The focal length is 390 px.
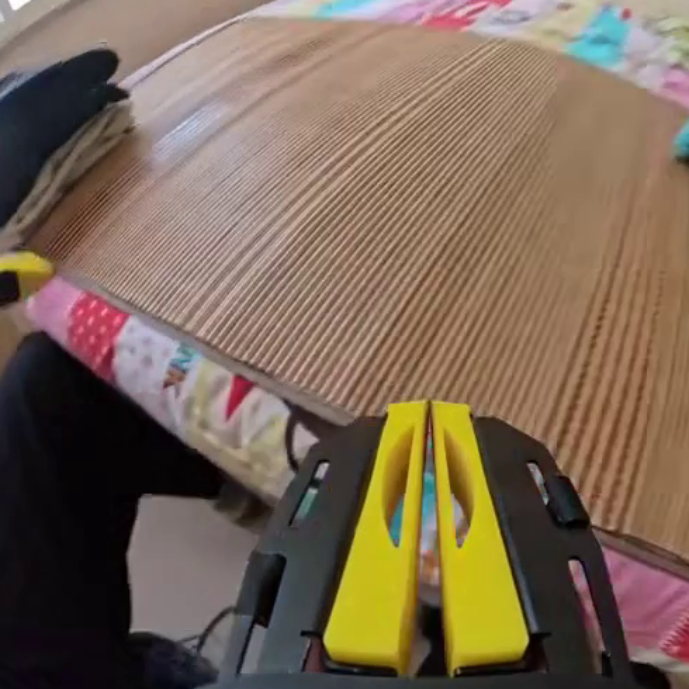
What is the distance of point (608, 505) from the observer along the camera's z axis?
0.876 ft

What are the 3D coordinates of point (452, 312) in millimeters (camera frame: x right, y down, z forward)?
(107, -34, 389)

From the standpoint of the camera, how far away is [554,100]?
58.7cm

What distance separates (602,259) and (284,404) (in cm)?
39.2

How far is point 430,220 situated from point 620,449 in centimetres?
33.0

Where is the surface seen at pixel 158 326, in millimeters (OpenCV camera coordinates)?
(-224, -27, 457)

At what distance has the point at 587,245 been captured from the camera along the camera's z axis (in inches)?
16.15

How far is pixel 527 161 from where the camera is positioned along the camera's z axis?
1.629 feet

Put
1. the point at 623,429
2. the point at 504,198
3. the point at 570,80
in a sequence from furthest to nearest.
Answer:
the point at 570,80
the point at 504,198
the point at 623,429

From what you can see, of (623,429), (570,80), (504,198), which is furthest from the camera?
(570,80)

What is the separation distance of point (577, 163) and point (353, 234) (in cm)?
35.1

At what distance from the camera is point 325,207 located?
495mm

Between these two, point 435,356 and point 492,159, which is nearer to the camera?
point 435,356

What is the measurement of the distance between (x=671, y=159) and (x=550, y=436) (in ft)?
1.916

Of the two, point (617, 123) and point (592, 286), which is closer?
point (592, 286)

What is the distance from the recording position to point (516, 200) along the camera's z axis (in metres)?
0.458

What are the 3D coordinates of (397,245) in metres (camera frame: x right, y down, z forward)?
(0.057, -0.114, 0.445)

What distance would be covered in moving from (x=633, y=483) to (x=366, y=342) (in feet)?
0.947

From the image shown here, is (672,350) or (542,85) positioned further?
(542,85)

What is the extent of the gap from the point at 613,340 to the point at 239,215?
478 millimetres

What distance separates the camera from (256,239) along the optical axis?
486mm

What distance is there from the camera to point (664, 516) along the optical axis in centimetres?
25.1

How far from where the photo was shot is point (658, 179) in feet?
1.525
